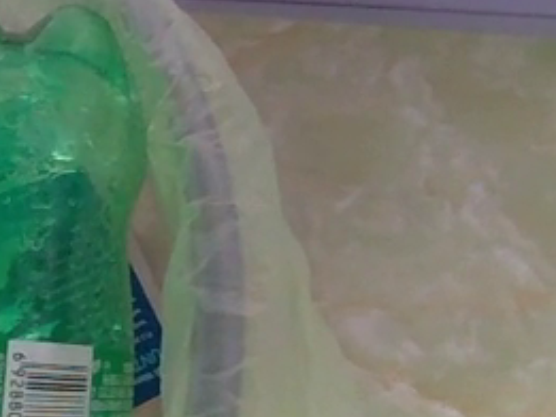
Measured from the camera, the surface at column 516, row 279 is 17 inches away.
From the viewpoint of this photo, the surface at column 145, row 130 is 6 inches away.
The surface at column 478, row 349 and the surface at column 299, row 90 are 7 inches apart.
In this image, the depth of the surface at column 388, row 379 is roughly 16 inches.
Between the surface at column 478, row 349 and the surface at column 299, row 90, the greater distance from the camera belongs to the surface at column 299, row 90.
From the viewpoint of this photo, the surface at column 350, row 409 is 16 inches away.
